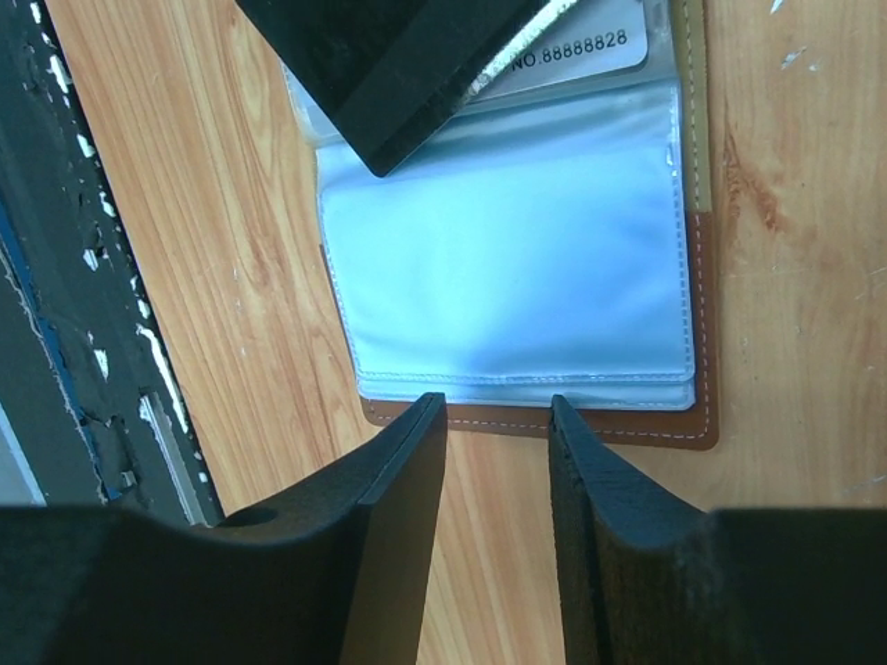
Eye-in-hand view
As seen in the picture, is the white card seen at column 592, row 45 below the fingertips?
no
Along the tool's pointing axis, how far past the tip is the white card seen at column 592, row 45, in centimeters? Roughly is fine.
4 centimeters
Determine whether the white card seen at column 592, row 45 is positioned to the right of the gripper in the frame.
yes
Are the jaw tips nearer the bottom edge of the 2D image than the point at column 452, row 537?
no
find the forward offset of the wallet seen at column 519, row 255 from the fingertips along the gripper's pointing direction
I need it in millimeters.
22 millimeters
